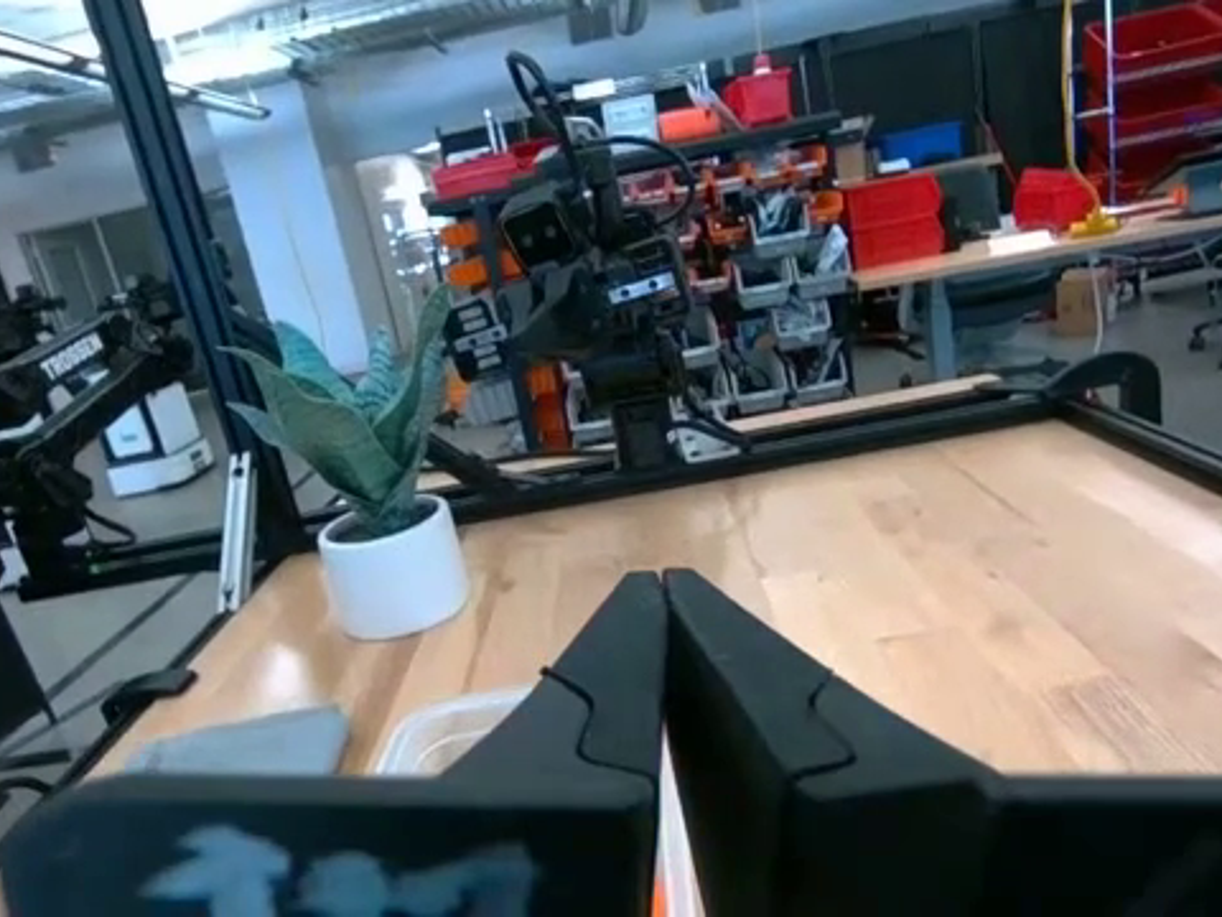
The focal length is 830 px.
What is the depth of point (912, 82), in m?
3.45
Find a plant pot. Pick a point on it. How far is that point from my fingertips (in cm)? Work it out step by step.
Where the fingertips would meet: pixel (657, 601), depth ≈ 10.9 cm
Plant pot: pixel (400, 584), depth ≈ 56.8 cm
Forward = object depth - fingertip depth = 56.8 - 10.9 = 45.9 cm
Right of the fingertips ≈ -13.2 cm
Down from the fingertips ≈ 6.6 cm
Distance = sqrt(forward^2 + right^2 + down^2) = sqrt(45.9^2 + (-13.2)^2 + 6.6^2) = 48.2 cm
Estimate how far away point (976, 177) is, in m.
2.91
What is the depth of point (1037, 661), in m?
0.41
